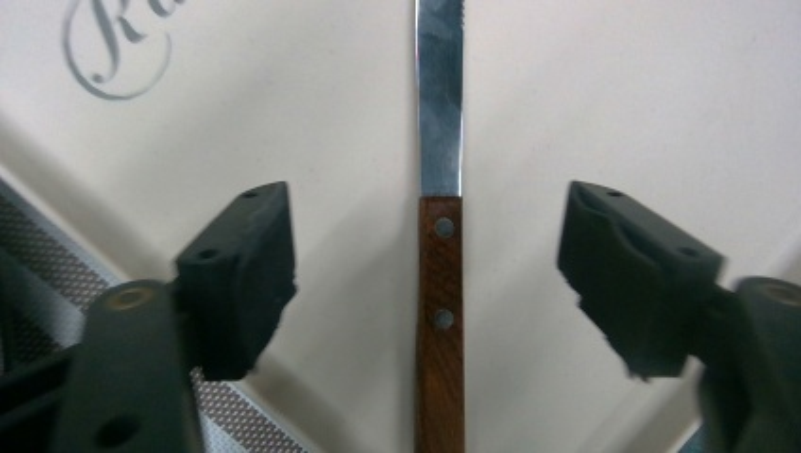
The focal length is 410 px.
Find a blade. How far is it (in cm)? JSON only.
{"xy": [441, 33], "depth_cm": 13.2}
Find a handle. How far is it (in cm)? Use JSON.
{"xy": [441, 338], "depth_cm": 11.5}
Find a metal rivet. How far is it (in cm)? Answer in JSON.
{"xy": [443, 227], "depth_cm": 12.0}
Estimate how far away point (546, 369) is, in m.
0.140
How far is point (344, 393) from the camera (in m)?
0.130
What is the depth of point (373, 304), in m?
0.131
